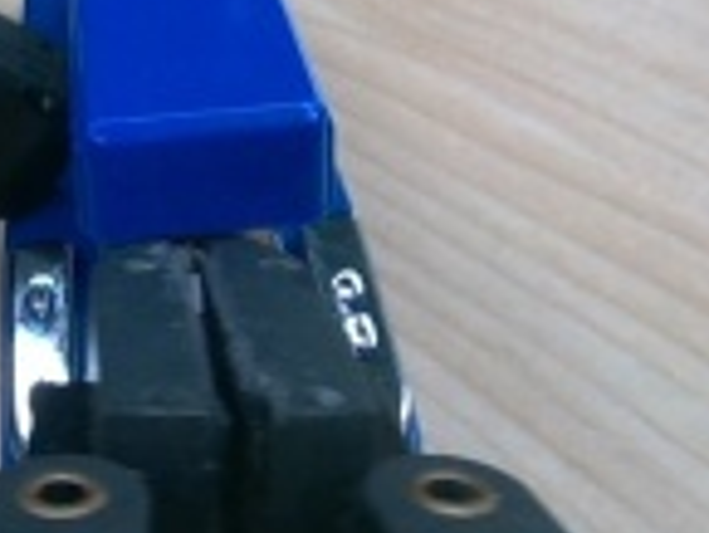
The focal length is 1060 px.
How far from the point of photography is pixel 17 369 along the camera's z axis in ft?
0.451

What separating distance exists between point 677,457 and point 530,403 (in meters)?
0.020

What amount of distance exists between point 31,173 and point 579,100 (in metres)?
0.104

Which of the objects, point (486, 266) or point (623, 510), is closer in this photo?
point (623, 510)

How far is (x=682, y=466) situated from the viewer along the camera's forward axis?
160 mm

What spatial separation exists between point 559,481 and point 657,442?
16mm

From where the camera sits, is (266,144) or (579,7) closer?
(266,144)

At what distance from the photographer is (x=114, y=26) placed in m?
0.127

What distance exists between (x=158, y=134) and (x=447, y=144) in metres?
0.099

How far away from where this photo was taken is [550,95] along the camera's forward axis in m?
0.209

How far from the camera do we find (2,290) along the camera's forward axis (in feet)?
0.502

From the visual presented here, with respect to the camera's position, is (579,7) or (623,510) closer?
(623,510)

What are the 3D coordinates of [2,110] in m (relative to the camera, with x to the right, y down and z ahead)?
(-0.050, -0.023, 0.146)

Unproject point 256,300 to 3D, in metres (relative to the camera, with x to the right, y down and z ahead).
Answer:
(-0.009, 0.003, 0.092)

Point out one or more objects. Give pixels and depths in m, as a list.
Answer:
- stapler (183, 90): 0.113 m

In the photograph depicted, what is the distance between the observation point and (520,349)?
17.0 cm

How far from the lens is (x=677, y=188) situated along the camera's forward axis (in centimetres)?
19.5

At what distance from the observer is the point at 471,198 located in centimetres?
19.0
